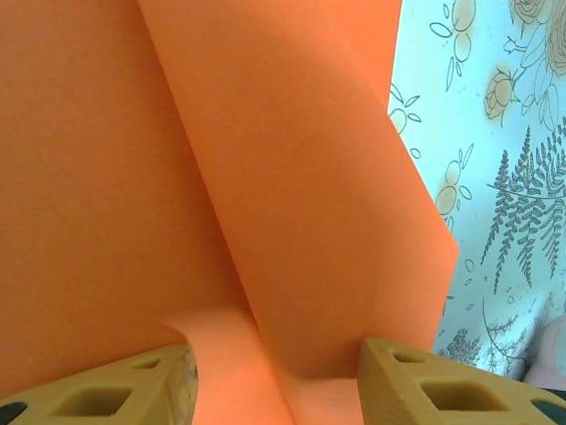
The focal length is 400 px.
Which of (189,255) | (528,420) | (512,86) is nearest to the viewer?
(528,420)

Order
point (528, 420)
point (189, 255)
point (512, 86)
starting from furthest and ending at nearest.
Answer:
point (512, 86), point (189, 255), point (528, 420)

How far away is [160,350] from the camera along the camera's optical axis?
0.276ft

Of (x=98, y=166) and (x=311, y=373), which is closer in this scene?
(x=98, y=166)

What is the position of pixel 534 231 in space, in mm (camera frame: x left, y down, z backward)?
(-127, 10, -204)

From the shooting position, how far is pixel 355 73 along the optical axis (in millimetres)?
75

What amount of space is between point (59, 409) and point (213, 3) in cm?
7.1

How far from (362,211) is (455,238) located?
0.297 feet

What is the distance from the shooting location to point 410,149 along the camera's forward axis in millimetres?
124

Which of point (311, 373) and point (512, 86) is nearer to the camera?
point (311, 373)

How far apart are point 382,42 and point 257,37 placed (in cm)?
4.9

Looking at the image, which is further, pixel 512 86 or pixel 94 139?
pixel 512 86

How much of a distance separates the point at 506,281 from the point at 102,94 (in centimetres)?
20.0

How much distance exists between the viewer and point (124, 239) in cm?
7.6

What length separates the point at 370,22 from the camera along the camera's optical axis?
0.097m

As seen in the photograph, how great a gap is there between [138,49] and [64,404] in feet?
0.206

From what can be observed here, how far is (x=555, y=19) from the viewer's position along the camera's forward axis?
0.526ft

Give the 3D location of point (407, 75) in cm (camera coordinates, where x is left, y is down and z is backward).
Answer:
(-3.6, -3.9, -11.5)

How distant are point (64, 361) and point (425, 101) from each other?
0.383 feet

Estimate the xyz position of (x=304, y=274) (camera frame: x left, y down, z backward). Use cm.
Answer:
(-0.4, 1.3, -8.4)

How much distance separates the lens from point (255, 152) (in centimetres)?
7.4

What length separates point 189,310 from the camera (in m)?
0.089

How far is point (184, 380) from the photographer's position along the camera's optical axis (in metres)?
0.085
